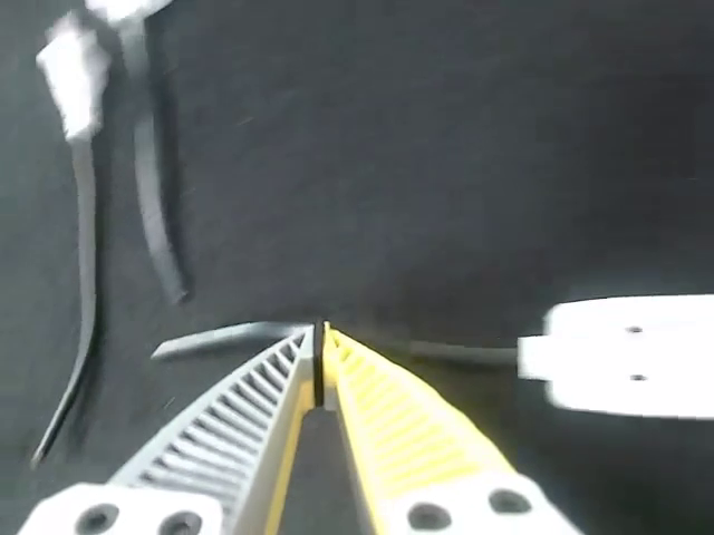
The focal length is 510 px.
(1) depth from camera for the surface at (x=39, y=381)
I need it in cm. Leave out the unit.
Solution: 20.5
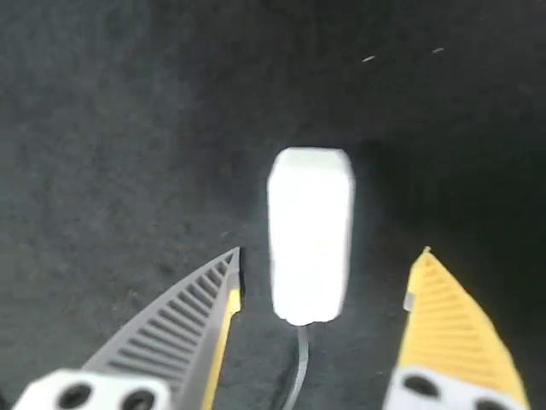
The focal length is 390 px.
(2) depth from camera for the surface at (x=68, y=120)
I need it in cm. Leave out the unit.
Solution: 14.3
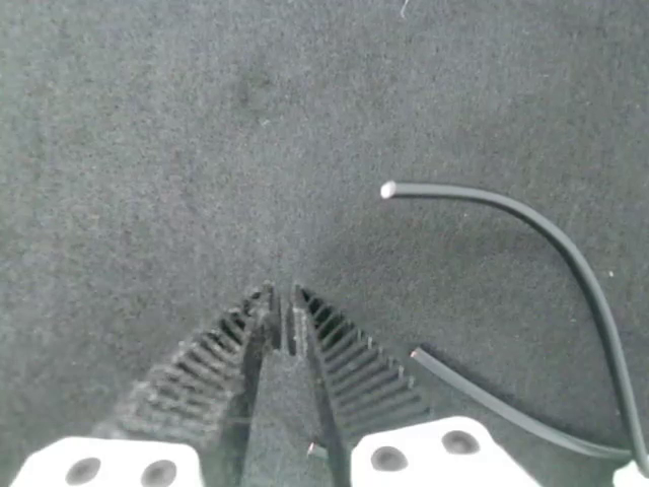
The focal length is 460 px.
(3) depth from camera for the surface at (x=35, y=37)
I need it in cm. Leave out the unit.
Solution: 13.6
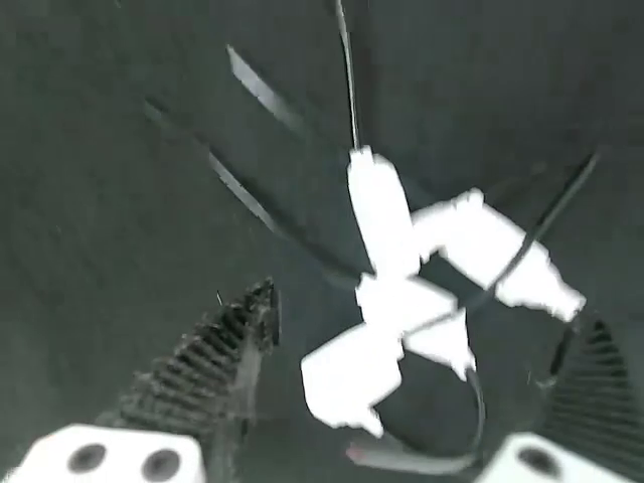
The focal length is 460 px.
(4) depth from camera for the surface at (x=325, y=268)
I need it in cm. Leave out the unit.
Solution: 24.3
